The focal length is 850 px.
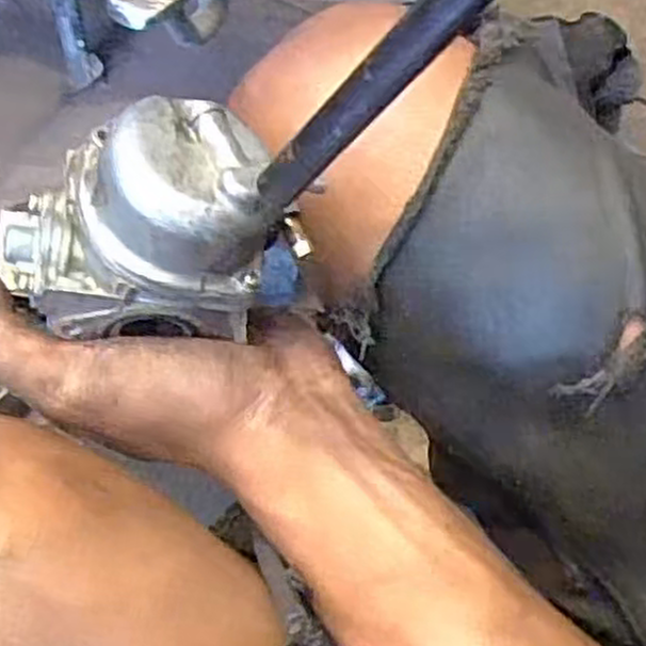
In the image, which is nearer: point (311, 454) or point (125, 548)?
point (125, 548)

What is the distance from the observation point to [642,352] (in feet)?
0.972

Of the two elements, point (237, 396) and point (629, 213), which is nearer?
point (237, 396)

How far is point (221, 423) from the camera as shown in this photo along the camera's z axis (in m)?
0.265

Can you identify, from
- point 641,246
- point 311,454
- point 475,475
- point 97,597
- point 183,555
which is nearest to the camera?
point 97,597

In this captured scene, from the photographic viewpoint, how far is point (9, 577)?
20.9 centimetres

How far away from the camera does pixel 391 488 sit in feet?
0.872

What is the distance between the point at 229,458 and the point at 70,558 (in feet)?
0.206

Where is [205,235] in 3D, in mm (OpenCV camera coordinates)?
(-32, -24, 233)

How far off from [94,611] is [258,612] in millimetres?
49

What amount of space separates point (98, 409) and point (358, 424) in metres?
0.084

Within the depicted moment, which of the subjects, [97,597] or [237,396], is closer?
[97,597]

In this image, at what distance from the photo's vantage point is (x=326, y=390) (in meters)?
0.284

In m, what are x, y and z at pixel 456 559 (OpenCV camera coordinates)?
(0.040, 0.071, 0.254)

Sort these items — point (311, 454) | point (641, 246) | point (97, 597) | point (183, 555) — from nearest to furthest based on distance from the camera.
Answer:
point (97, 597) → point (183, 555) → point (311, 454) → point (641, 246)

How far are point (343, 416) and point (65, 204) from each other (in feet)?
0.358

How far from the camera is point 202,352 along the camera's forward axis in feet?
0.869

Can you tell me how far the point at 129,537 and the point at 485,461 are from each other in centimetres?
16.1

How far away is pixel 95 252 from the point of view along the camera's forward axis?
0.247 metres

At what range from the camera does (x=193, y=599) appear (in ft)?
0.751

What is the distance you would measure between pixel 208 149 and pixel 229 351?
0.066m

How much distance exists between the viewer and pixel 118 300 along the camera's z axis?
252 millimetres

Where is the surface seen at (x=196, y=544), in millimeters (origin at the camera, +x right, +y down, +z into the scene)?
(-38, 66, 251)
